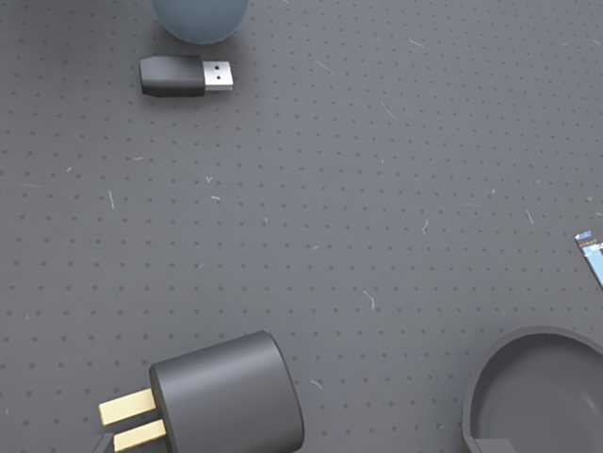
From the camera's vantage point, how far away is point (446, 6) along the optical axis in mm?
312

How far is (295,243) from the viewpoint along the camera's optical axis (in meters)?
0.231

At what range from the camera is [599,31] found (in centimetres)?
33.6

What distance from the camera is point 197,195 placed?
0.752ft

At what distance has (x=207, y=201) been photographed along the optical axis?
22.9 cm

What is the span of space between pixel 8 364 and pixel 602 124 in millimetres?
300

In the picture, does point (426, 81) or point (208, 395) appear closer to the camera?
point (208, 395)

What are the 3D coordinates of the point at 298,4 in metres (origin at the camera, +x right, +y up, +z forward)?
(-0.002, 0.111, 0.285)

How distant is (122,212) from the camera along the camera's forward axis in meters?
0.219

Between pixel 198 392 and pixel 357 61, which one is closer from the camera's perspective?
pixel 198 392

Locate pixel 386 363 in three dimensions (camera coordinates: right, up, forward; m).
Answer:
(0.033, -0.053, 0.220)

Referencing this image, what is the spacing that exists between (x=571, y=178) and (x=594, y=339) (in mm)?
81

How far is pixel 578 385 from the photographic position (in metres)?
0.229

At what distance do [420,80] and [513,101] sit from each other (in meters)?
0.052

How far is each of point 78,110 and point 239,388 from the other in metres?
0.135

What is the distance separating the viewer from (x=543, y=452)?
0.217 m

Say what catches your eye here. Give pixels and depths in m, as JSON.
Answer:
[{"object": "charger", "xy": [217, 401], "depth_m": 0.164}, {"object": "bowl", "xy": [538, 392], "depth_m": 0.227}, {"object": "USB stick", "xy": [182, 75], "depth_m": 0.238}]

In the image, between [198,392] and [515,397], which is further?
[515,397]
